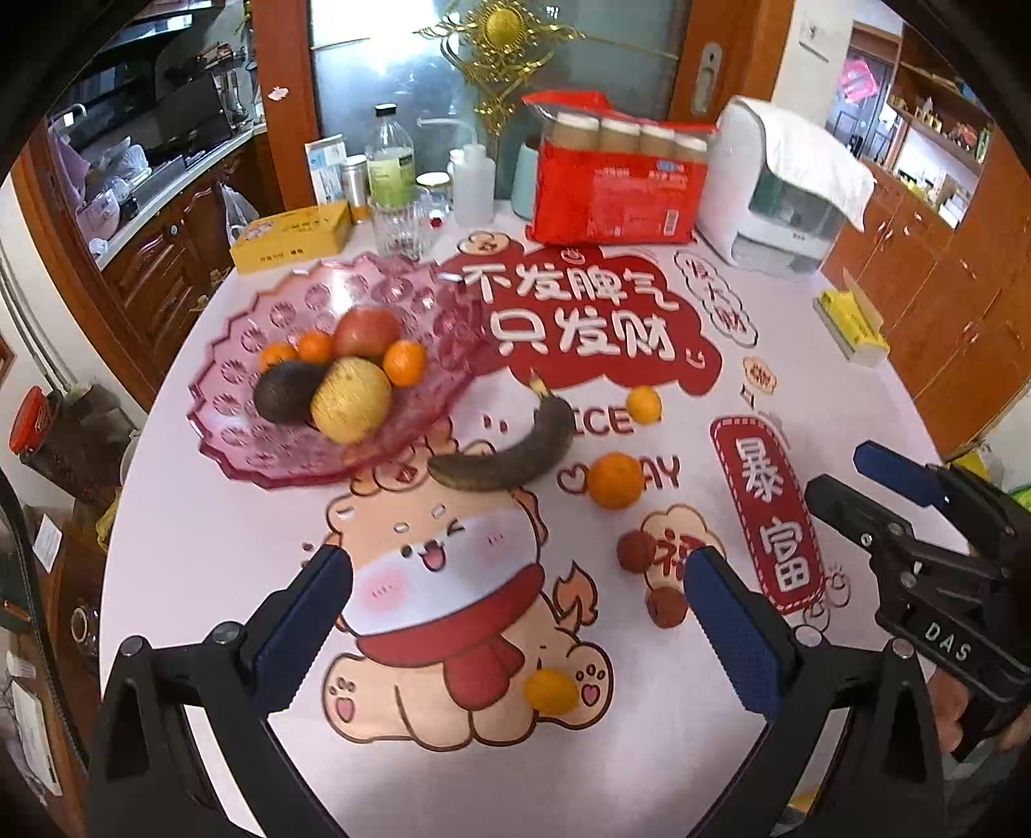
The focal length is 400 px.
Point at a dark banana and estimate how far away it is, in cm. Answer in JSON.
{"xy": [515, 451], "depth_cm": 30.5}
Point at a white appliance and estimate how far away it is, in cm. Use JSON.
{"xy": [773, 187], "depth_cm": 40.8}
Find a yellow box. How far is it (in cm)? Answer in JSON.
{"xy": [290, 234], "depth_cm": 44.9}
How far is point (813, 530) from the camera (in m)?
0.31
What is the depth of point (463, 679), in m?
0.24
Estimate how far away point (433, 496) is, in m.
0.31
